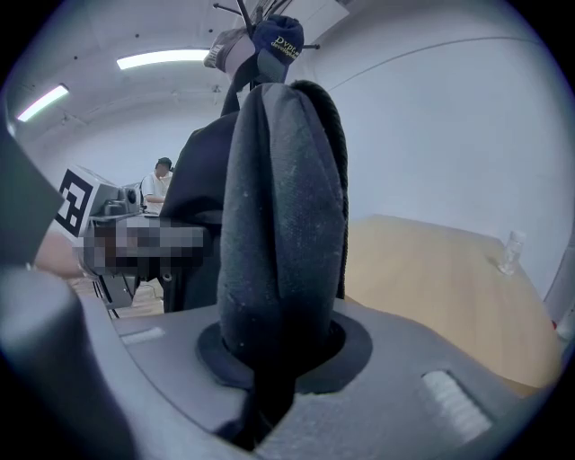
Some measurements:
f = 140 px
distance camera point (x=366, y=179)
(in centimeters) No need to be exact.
110 centimeters.
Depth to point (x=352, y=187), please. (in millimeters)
1233 millimeters.
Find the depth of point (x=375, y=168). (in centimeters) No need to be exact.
100 centimeters.
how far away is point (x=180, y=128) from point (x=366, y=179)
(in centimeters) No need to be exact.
323 centimeters.
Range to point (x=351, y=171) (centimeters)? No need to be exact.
120 centimeters.
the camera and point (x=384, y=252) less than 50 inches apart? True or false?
True.
